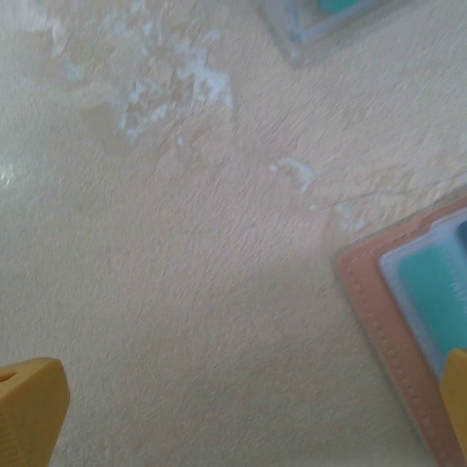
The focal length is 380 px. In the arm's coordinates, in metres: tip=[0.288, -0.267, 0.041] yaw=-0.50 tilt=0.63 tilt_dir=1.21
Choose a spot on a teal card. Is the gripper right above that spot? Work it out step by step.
Teal card: at (436, 307)
Where the gripper would land: (258, 354)
Error right in the picture: about 0.052 m
Error up in the picture: about 0.015 m
Picture right, in the arm's axes = (cos(yaw), sin(yaw)) = (cos(-0.50), sin(-0.50)) = (0.878, -0.479)
Picture up, in the arm's axes = (-sin(yaw), cos(yaw)) = (0.479, 0.878)
Move = error right * picture right + error up * picture up = 0.052 * (0.878, -0.479) + 0.015 * (0.479, 0.878) = (0.053, -0.012) m
Goal = tip + move = (0.288, -0.267) + (0.053, -0.012) = (0.341, -0.279) m
Length of the move = sqrt(0.053^2 + (-0.012)^2) = 0.054 m
Lined up (within 0.02 m)? 0.054 >= 0.02, so no
